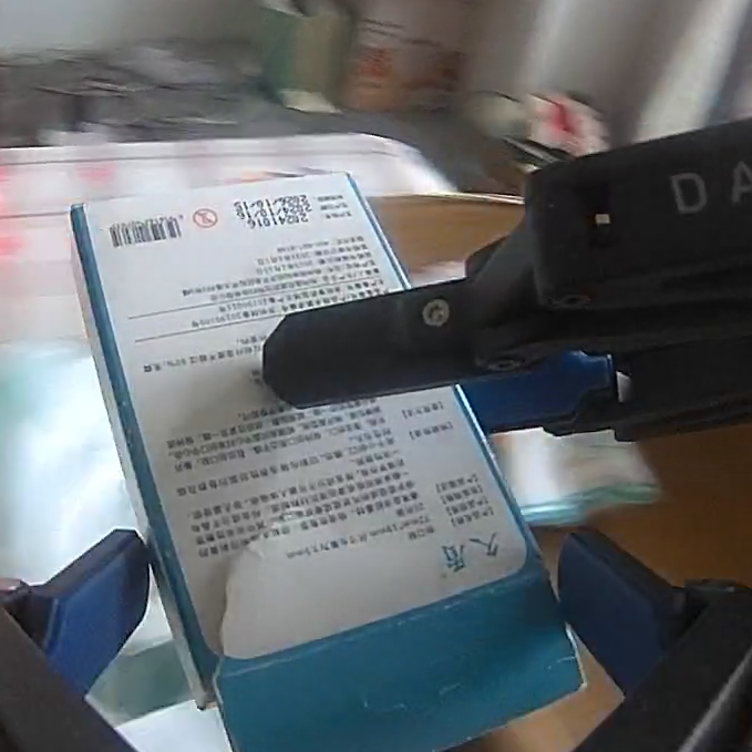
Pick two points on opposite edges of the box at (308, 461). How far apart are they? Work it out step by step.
True size ≈ 6.2 cm
Opposite edges: (142, 522), (466, 405)
Size in the image = √((466 - 142)² + (522 - 405)²) = 344 px
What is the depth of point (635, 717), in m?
0.070
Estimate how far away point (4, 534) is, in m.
0.220
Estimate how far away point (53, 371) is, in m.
0.273
